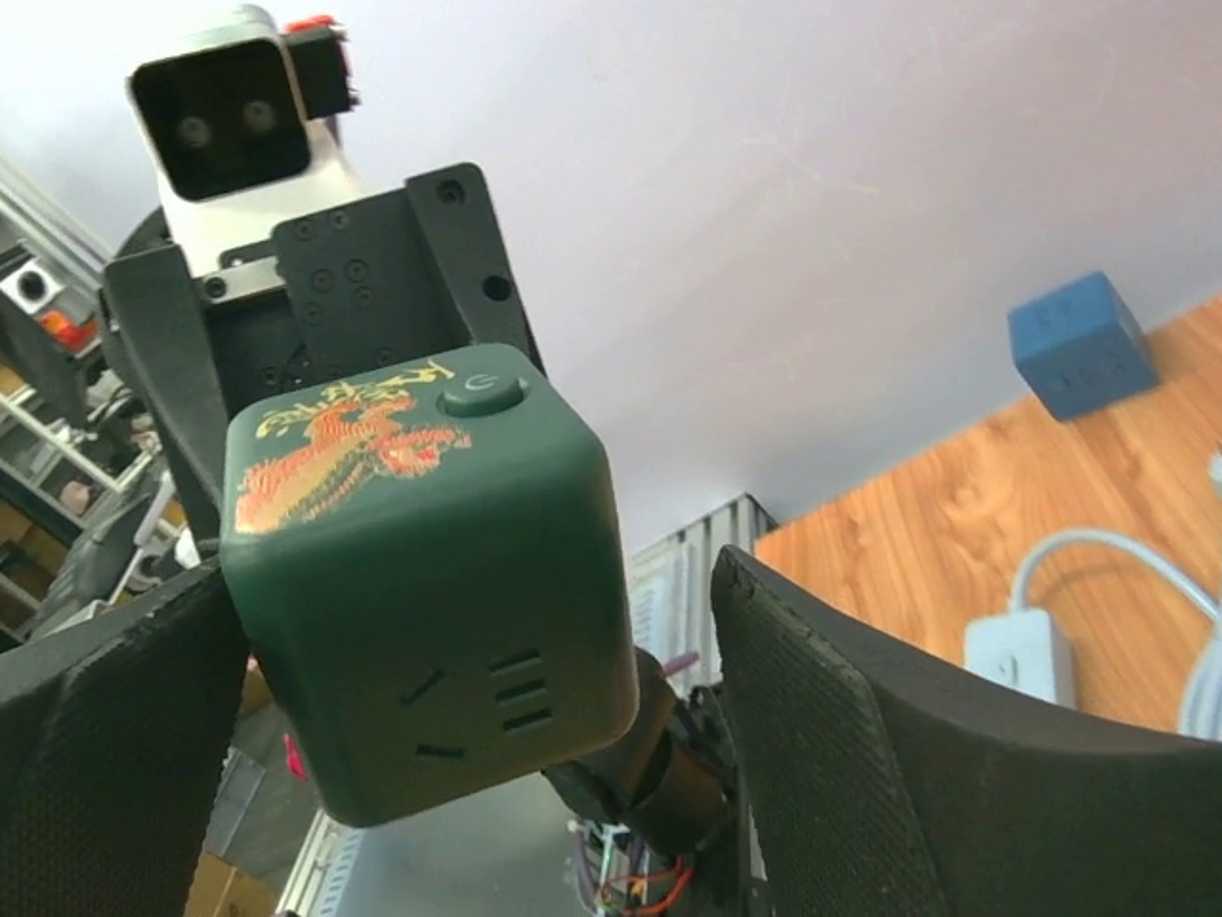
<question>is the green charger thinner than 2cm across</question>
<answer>Nope.</answer>
